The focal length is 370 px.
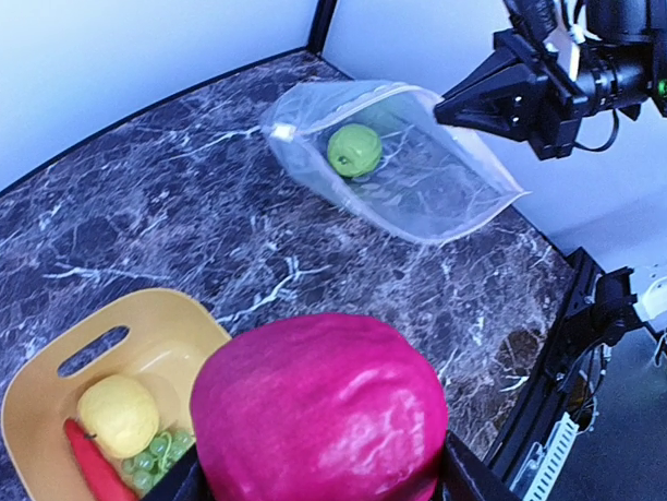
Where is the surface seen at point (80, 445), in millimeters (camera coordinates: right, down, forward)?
(-239, 185, 263)

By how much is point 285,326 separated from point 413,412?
3.9cm

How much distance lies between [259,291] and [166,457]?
21.5 cm

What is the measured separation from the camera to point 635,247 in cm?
55.4

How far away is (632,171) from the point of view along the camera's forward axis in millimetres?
495

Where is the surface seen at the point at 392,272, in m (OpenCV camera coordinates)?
(0.078, 0.029, 0.490)

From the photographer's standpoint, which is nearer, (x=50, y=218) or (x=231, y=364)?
(x=231, y=364)

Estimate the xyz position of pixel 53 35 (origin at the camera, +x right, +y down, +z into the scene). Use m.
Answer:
(-0.359, -0.282, 0.333)

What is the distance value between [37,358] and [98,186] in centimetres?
29.5

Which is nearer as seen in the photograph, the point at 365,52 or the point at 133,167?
the point at 133,167

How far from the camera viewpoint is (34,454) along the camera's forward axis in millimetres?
211

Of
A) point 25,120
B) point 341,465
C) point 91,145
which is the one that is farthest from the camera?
point 91,145

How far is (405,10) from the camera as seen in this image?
611mm

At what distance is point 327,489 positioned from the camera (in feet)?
0.221

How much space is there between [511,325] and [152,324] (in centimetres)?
46.7

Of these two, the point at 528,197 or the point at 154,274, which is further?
the point at 528,197

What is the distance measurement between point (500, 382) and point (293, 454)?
0.463m

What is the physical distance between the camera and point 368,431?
0.244ft

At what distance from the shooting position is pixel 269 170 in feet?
1.727

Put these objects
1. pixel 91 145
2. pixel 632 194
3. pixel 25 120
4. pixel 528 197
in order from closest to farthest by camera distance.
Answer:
pixel 25 120, pixel 91 145, pixel 632 194, pixel 528 197

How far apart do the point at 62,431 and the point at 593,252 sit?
881 millimetres

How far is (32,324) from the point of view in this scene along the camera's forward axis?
1.075 ft

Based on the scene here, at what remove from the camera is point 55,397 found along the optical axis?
0.832 feet
